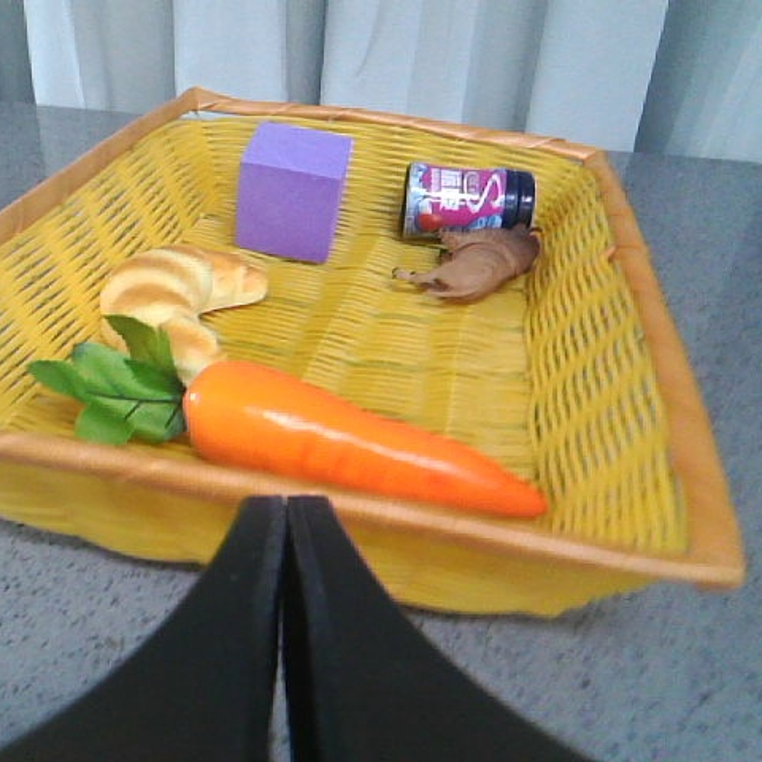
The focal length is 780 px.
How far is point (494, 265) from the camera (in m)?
0.430
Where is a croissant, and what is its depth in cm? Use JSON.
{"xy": [165, 286], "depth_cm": 36.6}
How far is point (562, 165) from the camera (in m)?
0.512
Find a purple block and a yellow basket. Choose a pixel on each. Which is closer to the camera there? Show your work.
Purple block: pixel (292, 178), depth ≈ 44.5 cm
Yellow basket: pixel (561, 373), depth ≈ 35.9 cm
Comparison: 35.9 < 44.5
Answer: yellow basket
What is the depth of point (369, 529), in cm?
21.6
